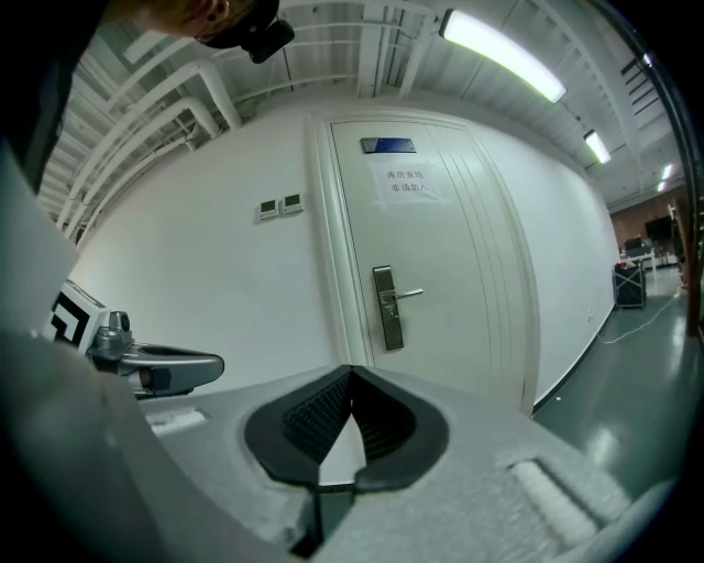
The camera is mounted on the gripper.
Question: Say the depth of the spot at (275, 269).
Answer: 61.2 centimeters.

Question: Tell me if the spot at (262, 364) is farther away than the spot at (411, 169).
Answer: No.

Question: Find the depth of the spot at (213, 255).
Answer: 59.9 centimeters.

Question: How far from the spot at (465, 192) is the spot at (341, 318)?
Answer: 85.0 centimeters.

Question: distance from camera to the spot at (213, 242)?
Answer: 60.4 centimeters.

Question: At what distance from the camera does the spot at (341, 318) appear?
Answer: 60.6 centimeters.

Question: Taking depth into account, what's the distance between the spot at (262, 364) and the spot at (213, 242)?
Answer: 56.7 centimeters.

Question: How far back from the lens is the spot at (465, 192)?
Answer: 69.4 centimeters.

